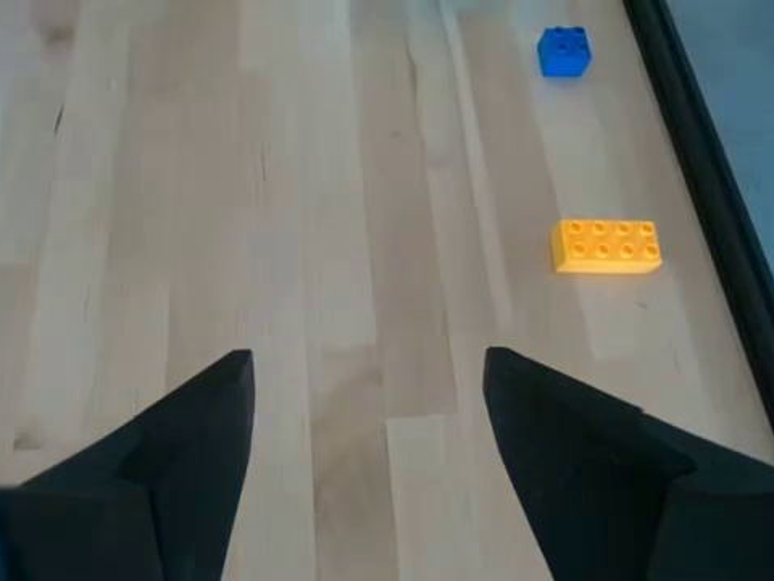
Operator: Zoomed in at the top of this image and scrolling down, which of the yellow block at (607, 247) or the blue block at (561, 50) comes into view first?
[A] the blue block
[B] the yellow block
Robot: [A]
Operator: Starting a slow downward pan at the top of the picture, which would a viewer see before the other: the yellow block at (607, 247) or the blue block at (561, 50)?
[A] the blue block
[B] the yellow block
Robot: [A]
Operator: Suppose a robot drags the blue block at (561, 50) a little to the right. Relative to the image, is that toward the centre or away from the centre?
[A] away from the centre
[B] toward the centre
Robot: [A]
